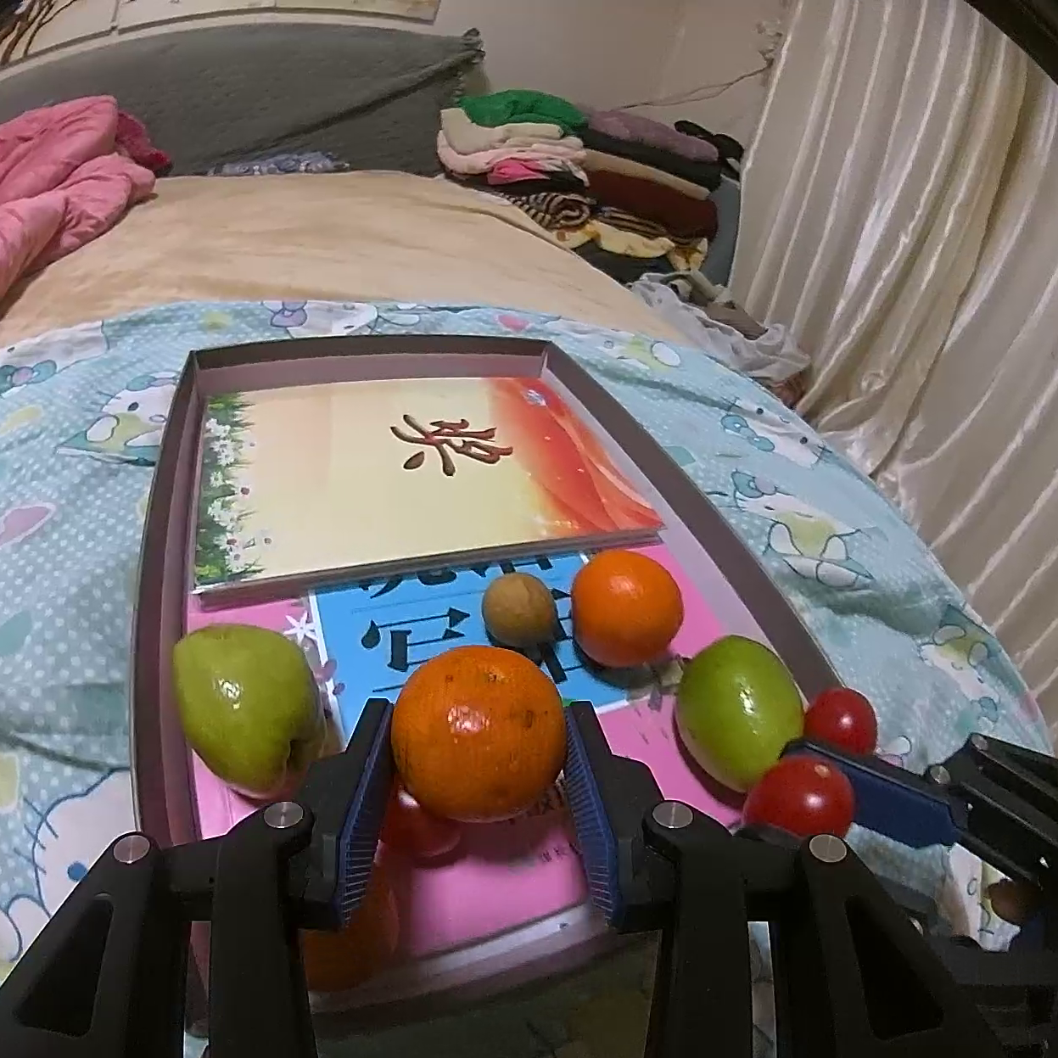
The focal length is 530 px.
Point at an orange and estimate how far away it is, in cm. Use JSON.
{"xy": [478, 721], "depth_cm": 9.9}
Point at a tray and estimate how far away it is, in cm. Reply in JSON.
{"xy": [496, 917], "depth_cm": 12.1}
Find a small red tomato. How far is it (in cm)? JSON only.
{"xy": [803, 794], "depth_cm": 9.5}
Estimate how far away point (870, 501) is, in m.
0.345
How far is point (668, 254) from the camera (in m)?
1.343
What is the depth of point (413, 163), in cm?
136.5
